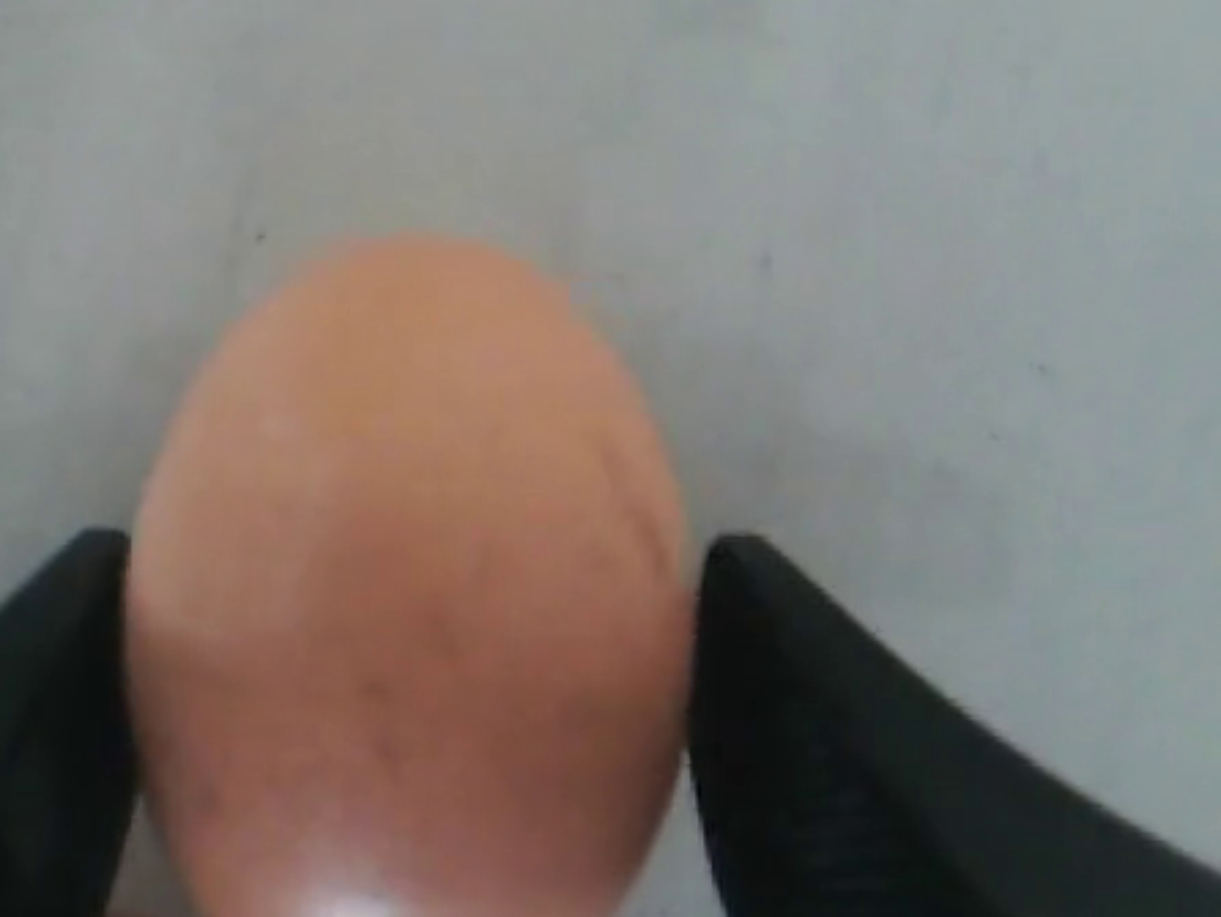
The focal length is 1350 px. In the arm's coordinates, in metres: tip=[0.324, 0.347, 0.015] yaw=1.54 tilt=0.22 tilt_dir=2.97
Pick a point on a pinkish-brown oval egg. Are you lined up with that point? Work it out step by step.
Pinkish-brown oval egg: at (406, 576)
Spot straight below the gripper: (428, 630)
Offset right in the picture: about -0.002 m
Offset up in the picture: about 0.014 m
Picture right, in the arm's axes = (cos(yaw), sin(yaw)) = (cos(1.54), sin(1.54)) = (0.031, 1.000)
Picture up, in the arm's axes = (-sin(yaw), cos(yaw)) = (-1.000, 0.031)
Move = offset right * picture right + offset up * picture up = -0.002 * (0.031, 1.000) + 0.014 * (-1.000, 0.031) = (-0.014, -0.002) m
New position = tip + move = (0.324, 0.347) + (-0.014, -0.002) = (0.310, 0.345) m
Distance to move = sqrt((-0.014)^2 + (-0.002)^2) = 0.014 m
Lined up (within 0.02 m)? 0.014 < 0.02, so yes
